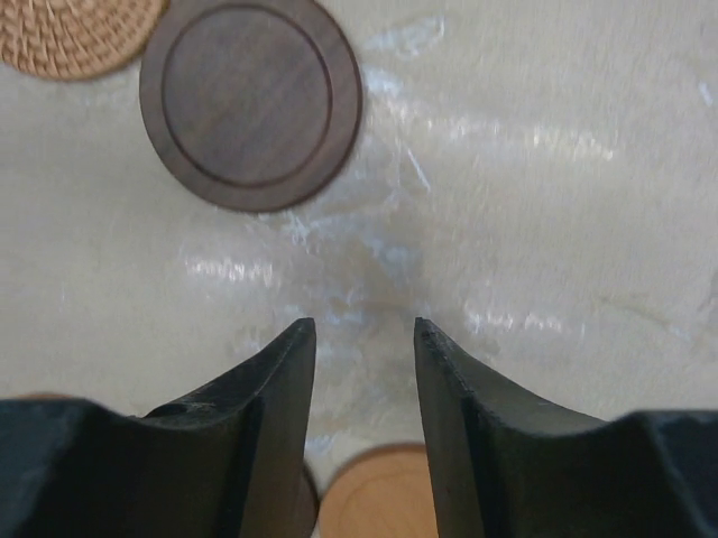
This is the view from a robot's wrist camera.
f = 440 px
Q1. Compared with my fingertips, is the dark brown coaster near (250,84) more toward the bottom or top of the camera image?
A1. top

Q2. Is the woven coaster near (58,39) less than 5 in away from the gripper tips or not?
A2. no

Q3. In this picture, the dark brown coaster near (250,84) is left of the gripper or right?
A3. left

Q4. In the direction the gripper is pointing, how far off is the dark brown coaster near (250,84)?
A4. 90 mm

